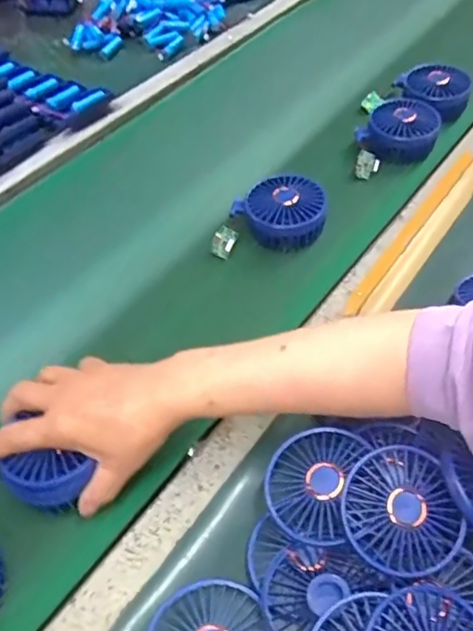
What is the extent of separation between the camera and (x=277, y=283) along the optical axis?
0.849 meters

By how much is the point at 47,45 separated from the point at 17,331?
1.399ft

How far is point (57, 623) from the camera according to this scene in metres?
0.397

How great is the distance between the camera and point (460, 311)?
1.221 ft

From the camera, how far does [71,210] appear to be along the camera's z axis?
79.1 cm

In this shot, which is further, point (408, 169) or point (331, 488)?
point (408, 169)

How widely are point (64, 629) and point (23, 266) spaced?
18.29 inches

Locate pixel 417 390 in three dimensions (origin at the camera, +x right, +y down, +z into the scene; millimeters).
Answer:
(123, 51, 380)

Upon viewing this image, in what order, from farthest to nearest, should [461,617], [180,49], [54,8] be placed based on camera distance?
[54,8], [180,49], [461,617]

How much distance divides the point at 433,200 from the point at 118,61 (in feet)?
1.697

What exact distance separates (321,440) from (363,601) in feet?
0.383

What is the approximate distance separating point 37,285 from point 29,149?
0.164 meters

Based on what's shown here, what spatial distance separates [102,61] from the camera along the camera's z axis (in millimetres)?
887

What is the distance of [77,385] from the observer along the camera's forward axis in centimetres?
43.9

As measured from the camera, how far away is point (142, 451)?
410 mm

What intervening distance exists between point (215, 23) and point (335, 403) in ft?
2.264

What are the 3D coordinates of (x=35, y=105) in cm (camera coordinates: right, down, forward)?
(-24.6, -25.8, 77.8)

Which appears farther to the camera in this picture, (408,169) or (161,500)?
(408,169)

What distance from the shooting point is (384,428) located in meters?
0.436

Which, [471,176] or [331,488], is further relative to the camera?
[471,176]

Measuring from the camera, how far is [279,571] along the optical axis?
39.6 centimetres

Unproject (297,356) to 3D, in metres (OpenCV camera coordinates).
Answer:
(0.042, 0.029, 0.396)

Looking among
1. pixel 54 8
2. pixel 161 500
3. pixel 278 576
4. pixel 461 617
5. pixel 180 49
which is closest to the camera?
pixel 461 617
